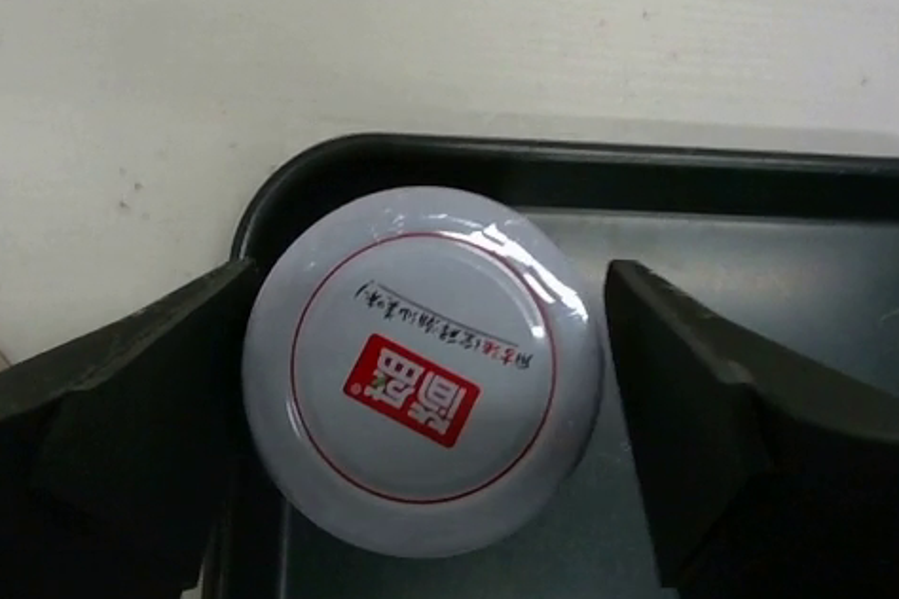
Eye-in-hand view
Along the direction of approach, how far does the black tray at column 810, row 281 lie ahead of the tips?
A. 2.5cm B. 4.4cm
B
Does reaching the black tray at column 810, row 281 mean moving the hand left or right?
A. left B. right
B
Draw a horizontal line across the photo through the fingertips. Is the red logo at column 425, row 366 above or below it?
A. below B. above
A
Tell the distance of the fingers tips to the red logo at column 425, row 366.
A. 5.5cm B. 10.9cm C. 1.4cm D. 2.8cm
D
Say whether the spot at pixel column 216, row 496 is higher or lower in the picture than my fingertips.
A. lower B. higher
A
